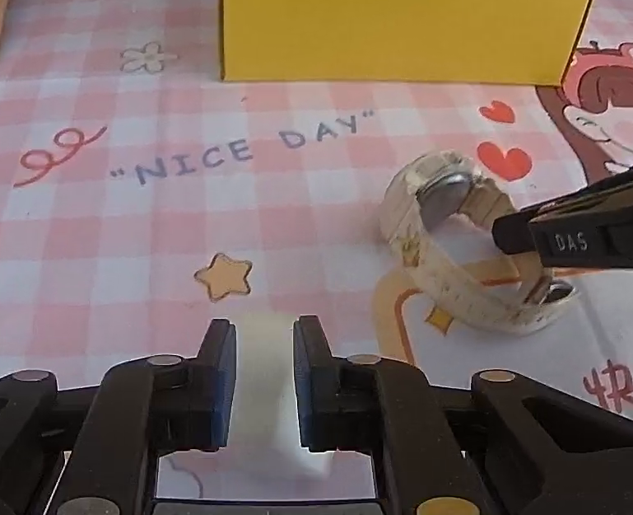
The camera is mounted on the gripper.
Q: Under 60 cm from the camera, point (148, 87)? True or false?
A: true
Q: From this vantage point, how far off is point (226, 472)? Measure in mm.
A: 217 mm
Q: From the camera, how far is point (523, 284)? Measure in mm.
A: 261 mm
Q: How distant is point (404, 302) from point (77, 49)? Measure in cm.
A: 28.3 cm
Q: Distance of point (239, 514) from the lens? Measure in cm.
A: 6.4 cm
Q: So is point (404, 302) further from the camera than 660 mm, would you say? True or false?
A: false
